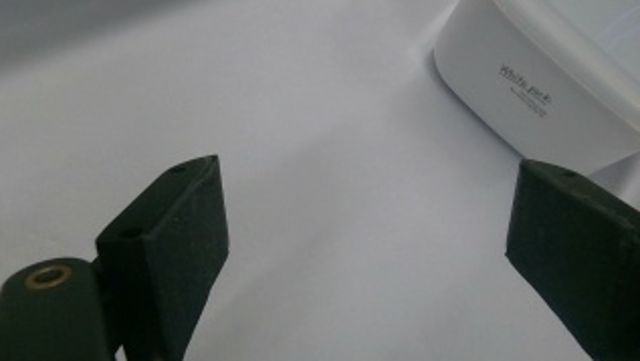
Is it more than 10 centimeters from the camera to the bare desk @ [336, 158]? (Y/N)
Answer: Y
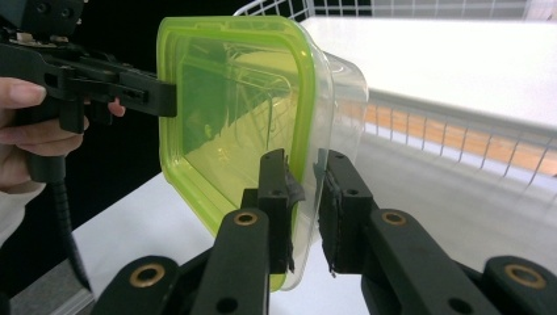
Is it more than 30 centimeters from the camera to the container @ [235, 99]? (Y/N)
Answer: N
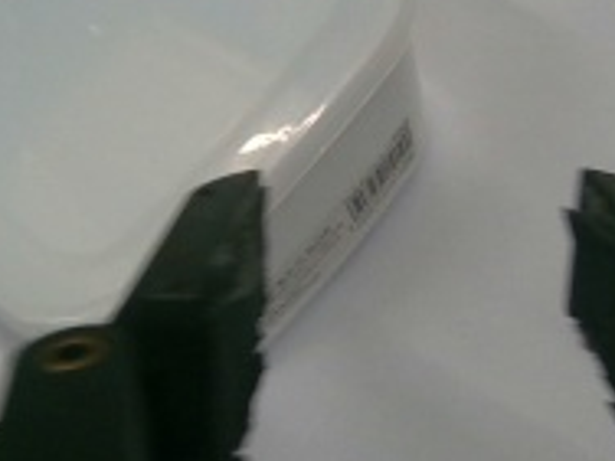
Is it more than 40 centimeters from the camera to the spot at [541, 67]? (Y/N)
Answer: N
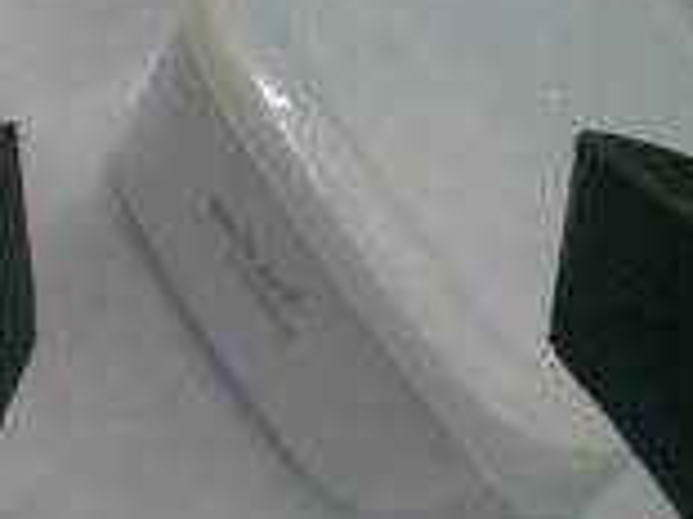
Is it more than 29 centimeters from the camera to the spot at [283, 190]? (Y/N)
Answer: N
